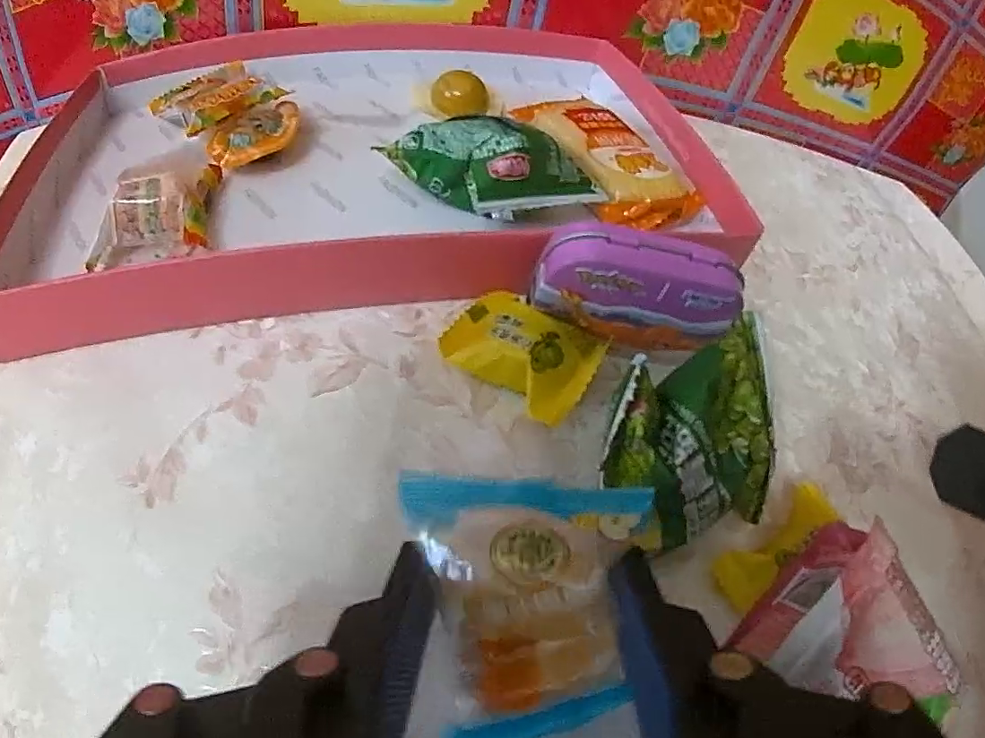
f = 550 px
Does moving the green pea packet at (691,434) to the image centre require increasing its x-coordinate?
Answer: no
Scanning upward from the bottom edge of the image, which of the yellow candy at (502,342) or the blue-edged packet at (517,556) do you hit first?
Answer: the blue-edged packet
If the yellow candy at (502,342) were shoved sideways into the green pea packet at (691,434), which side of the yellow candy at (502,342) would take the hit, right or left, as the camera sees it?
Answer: right
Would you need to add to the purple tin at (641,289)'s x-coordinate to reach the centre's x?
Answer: no
